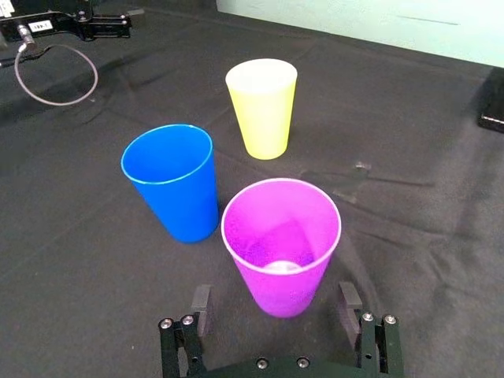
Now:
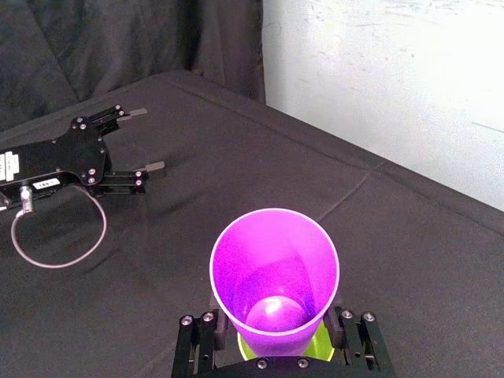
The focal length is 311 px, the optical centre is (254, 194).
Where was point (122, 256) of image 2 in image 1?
[114, 111]
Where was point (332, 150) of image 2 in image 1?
[284, 32]
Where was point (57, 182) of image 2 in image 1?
[50, 26]
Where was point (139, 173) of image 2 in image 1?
[124, 16]
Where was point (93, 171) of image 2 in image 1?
[82, 12]
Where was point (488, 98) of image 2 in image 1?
out of view
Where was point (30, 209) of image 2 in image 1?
[31, 41]
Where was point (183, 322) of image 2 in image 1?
on the gripper
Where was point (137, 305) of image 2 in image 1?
[135, 134]
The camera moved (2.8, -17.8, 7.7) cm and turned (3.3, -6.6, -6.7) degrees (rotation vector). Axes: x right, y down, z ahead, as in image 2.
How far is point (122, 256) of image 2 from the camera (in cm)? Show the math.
In image 1: (114, 111)
Lens distortion: small
With the camera's turn undone = (114, 111) rotated by (-3.3, 6.6, 6.7) degrees = (166, 120)
Shift in y = 120 − 256 = -136 px
Pixels from centre = 120 − 194 = -74 px
Depth = (focal length × move down − pixels from centre × move ahead) / shift = (311 × (-17.8) − (-74) × 7.7) / (-136) = (-5535.8 − (-569.8)) / (-136) = -4966 / (-136) = 36.5 cm
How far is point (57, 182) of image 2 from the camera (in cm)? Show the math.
In image 1: (50, 26)
Lens distortion: small
With the camera's turn undone = (50, 26) rotated by (-3.3, 6.6, 6.7) degrees = (120, 39)
Shift in y = 39 − 182 = -143 px
Pixels from centre = 39 − 194 = -155 px
Depth = (focal length × move down − pixels from centre × move ahead) / shift = (311 × (-17.8) − (-155) × 7.7) / (-143) = (-5535.8 − (-1193.5)) / (-143) = -4342.3 / (-143) = 30.4 cm
